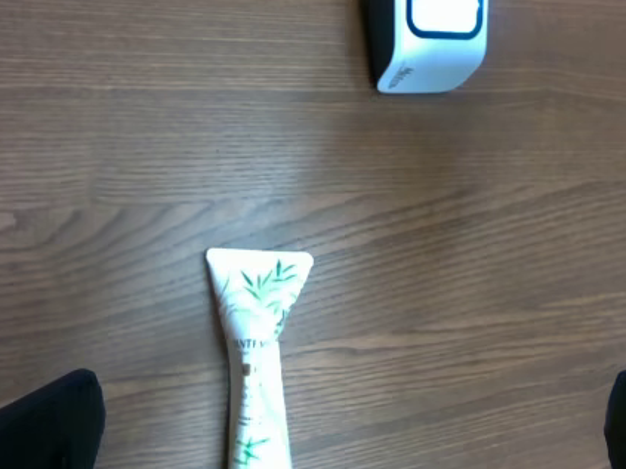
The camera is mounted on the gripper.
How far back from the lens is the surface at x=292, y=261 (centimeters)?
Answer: ~37.7 cm
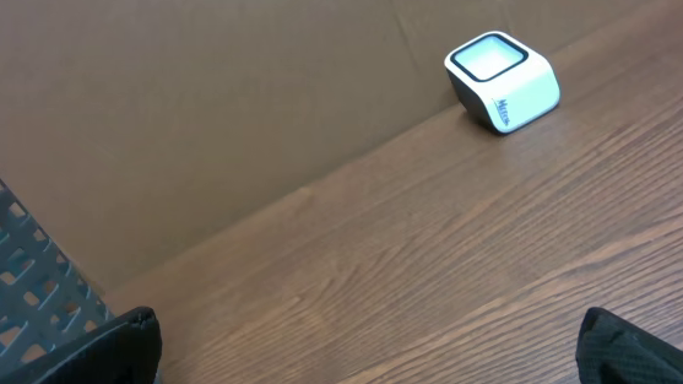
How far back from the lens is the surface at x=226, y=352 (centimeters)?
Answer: ~39.2 cm
